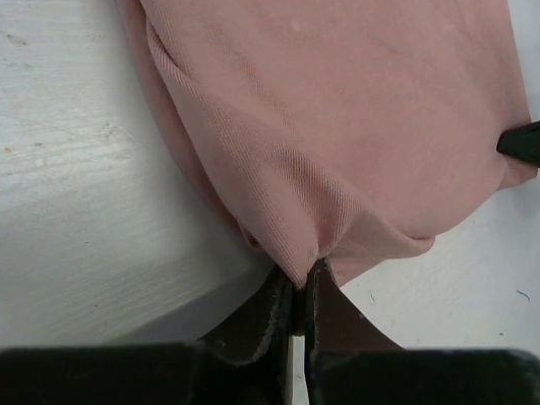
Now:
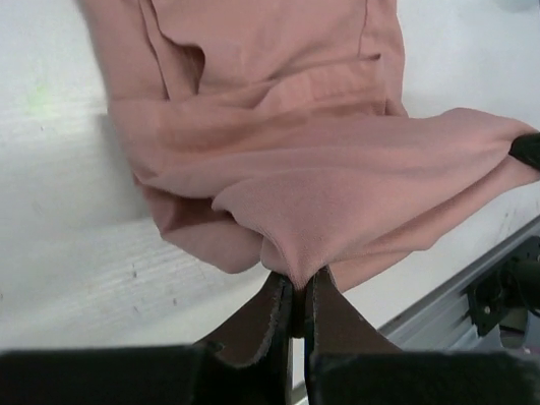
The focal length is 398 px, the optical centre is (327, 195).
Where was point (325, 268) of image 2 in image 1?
on the gripper
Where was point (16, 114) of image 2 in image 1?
out of view
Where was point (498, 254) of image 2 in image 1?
out of view
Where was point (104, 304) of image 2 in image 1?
out of view
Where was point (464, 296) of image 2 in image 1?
out of view
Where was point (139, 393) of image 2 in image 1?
on the gripper
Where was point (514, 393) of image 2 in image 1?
on the gripper
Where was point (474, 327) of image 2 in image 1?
out of view
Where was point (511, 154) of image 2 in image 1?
moved
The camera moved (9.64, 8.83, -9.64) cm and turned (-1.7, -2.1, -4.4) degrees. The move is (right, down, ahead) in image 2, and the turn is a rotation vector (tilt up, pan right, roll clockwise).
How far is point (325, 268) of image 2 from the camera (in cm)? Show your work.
Same point in image 1: it moves with the camera, so can't triangulate
Estimated depth ≈ 13.0 cm
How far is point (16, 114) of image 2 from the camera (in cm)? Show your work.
Same point in image 1: out of view, so can't triangulate
Estimated depth ≈ 20.6 cm
